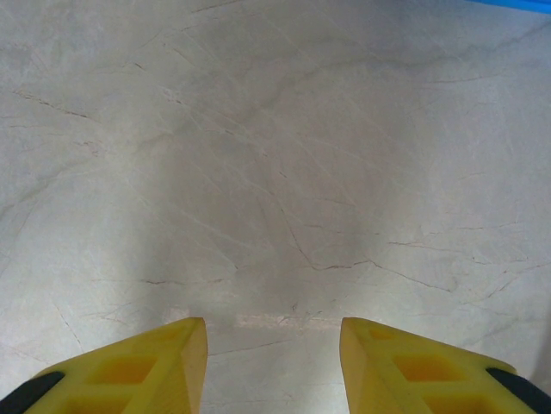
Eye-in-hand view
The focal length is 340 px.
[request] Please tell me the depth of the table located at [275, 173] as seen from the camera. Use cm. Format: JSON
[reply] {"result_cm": 20}
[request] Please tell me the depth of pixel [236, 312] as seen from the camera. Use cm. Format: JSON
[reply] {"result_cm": 21}
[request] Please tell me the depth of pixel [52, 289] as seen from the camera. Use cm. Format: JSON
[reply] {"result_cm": 20}
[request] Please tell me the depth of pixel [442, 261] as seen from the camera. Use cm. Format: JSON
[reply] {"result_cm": 21}
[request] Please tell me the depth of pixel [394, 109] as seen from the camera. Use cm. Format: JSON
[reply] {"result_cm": 20}
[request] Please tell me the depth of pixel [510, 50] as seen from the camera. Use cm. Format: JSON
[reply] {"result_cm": 19}
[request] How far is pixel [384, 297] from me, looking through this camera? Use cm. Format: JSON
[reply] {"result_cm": 22}
